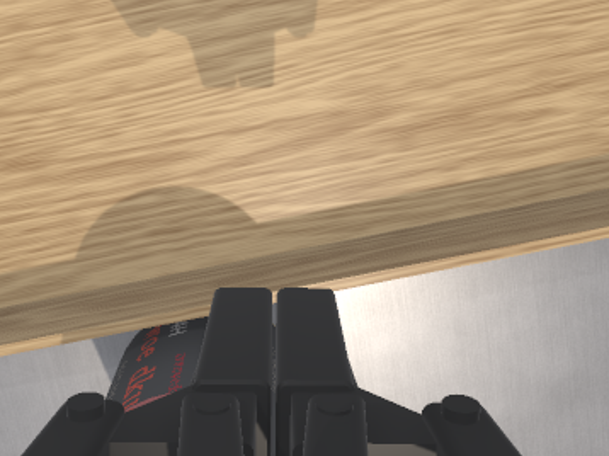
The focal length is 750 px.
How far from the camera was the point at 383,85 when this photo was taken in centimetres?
23.9

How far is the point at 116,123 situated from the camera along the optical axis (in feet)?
0.78

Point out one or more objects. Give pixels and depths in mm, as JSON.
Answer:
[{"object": "tray", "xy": [257, 29], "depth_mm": 231}]

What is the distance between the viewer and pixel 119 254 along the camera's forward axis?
250mm

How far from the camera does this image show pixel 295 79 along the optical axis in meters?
0.24

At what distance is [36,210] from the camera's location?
0.24 meters

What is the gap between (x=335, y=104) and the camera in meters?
0.24

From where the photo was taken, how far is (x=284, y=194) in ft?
0.81

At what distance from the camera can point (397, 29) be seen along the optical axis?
0.767 feet
